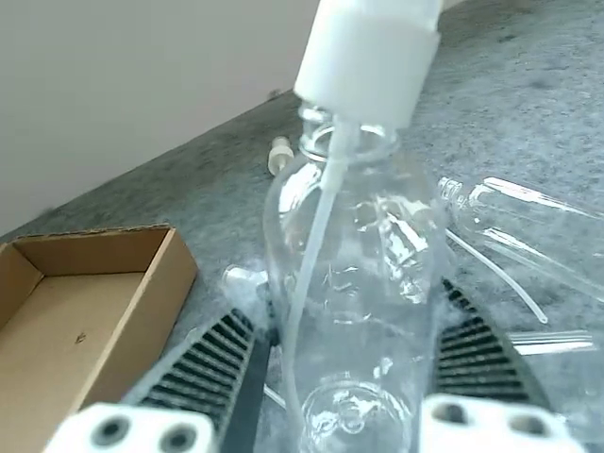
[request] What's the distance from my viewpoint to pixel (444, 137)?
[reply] ~34.3 cm
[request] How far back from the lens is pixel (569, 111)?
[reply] ~32.5 cm
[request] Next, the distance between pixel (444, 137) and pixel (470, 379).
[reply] ~28.8 cm
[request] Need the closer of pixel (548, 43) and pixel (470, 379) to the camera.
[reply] Pixel (470, 379)
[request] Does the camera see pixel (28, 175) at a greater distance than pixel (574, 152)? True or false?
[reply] True
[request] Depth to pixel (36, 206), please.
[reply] ~41.7 cm
